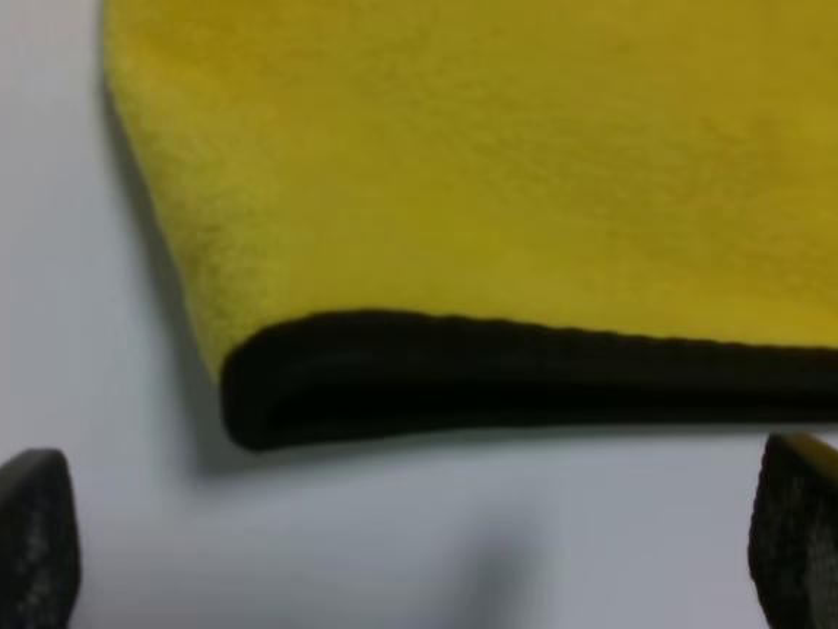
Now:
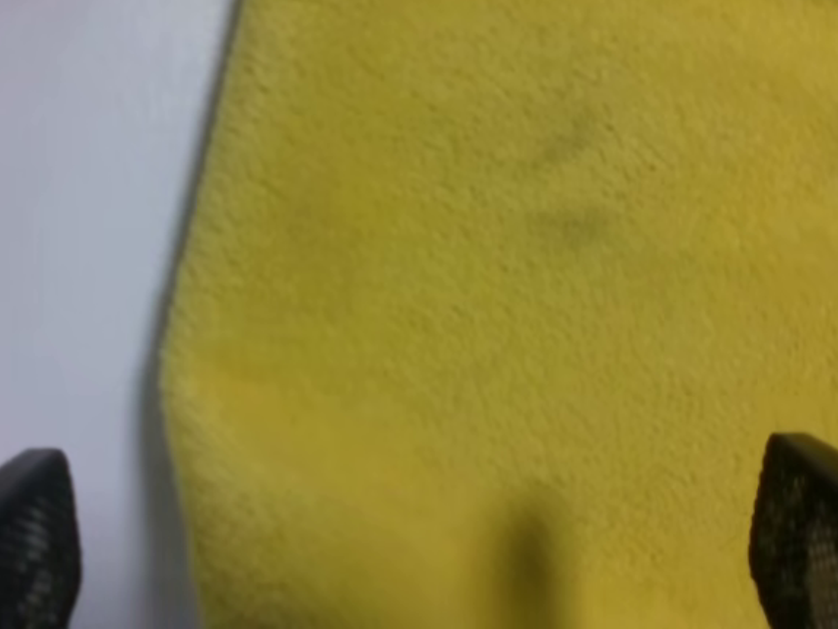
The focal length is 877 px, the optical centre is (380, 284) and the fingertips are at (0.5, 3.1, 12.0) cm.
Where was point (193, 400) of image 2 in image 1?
[130, 72]
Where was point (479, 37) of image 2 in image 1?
out of view
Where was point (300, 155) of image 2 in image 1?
out of view
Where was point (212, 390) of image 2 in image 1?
[149, 64]
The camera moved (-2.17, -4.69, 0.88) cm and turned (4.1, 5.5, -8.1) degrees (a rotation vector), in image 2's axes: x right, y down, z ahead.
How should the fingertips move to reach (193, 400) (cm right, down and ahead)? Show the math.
In image 1: (130, 72)
Lens distortion: small
Corrected for the turn = (130, 72) rotated by (-4.1, -5.5, 8.1) degrees = (70, 92)
Shift in y = 92 − 400 = -308 px
Pixels from centre = 92 − 284 = -192 px
Depth = (focal length × move down − pixels from centre × move ahead) / shift = (877 × (-4.69) − (-192) × 0.88) / (-308) = (-4113.13 − (-168.96)) / (-308) = -3944.17 / (-308) = 12.8 cm
Right of the camera = (x − centre x) × depth / focal length = (193 − 380) × 12.8 / 877 = -2.7 cm
Down from the camera = (y − centre y) × depth / focal length = (400 − 284) × 12.8 / 877 = 1.7 cm
From the fingertips = (right, down, depth) − fingertips = (-2.7, 1.7, 12.8) − (0.5, 3.1, 12.0) = (-3.2, -1.4, 0.8) cm
Would closing now pinch that exact spot? maybe
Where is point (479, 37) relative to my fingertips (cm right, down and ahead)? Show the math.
In image 1: out of view, so can't triangulate
Depth by eye ≈ 14.4 cm
Right of the camera = (x − centre x) × depth / focal length = (479 − 380) × 14.4 / 877 = 1.6 cm
Down from the camera = (y − centre y) × depth / focal length = (37 − 284) × 14.4 / 877 = -4.1 cm
From the fingertips = (right, down, depth) − fingertips = (1.6, -4.1, 14.4) − (0.5, 3.1, 12.0) = (1.1, -7.2, 2.4) cm
Would closing now pinch that exact spot? no
